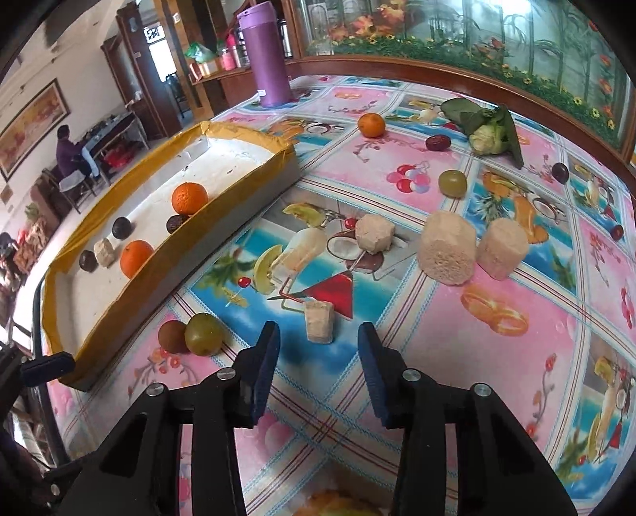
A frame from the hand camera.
In the real scene, the spot at pixel x=423, y=137 and the spot at pixel x=131, y=216 are separated by 374 mm, point to point.
Seen from the camera, the spot at pixel x=487, y=135 lies at a depth of 191 mm.
The camera is separated from the spot at pixel x=471, y=410 by 56 mm.
In camera coordinates, the spot at pixel x=131, y=216 has a depth of 241 mm.
The spot at pixel x=145, y=303 is at a depth of 143 mm.
The distance of the spot at pixel x=407, y=375 from the spot at pixel x=471, y=410 is about 27 mm.
Of the spot at pixel x=407, y=375 and the spot at pixel x=423, y=137, the more distant from the viewpoint is the spot at pixel x=423, y=137.
The spot at pixel x=321, y=250 lies at roughly 166 mm from the camera.
